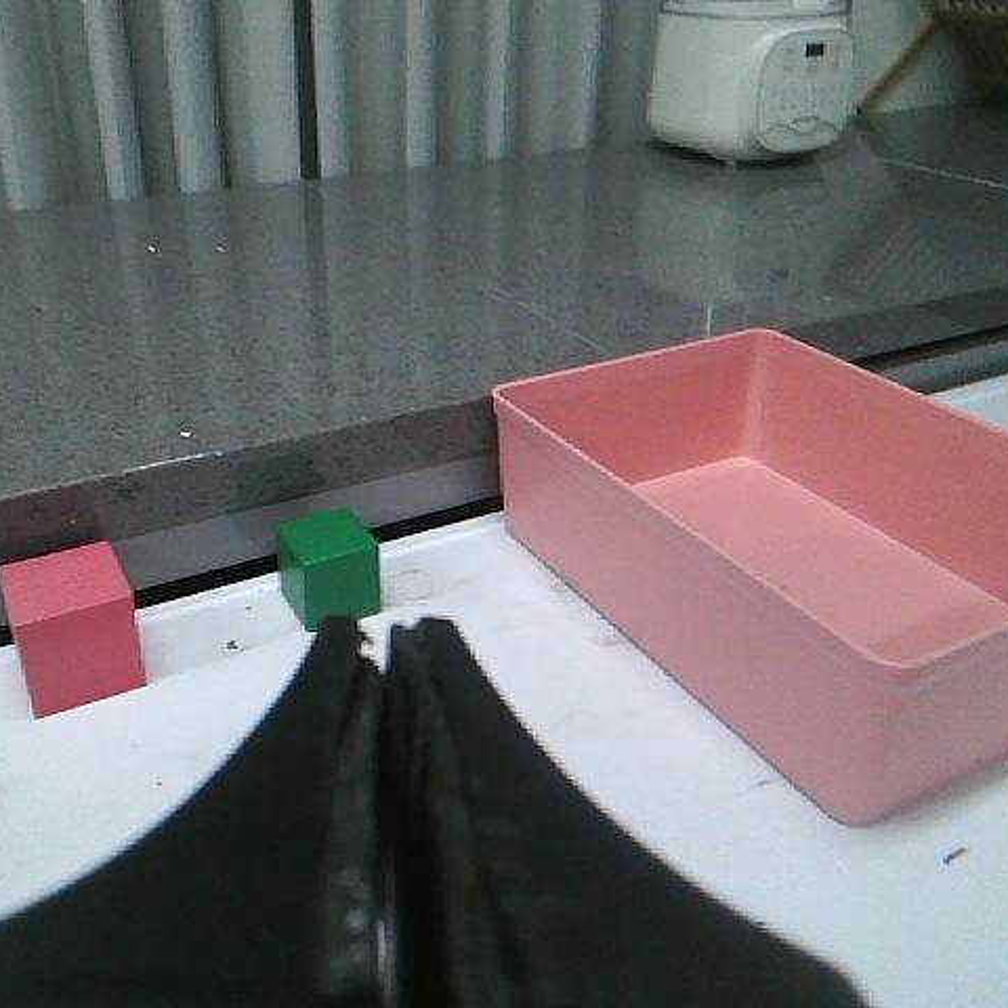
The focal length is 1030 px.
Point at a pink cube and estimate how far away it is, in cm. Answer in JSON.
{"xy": [68, 599], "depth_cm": 53.3}
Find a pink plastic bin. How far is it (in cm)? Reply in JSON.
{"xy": [828, 547], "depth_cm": 68.1}
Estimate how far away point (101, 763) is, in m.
0.514
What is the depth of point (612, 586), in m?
0.587
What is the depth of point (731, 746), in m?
0.513
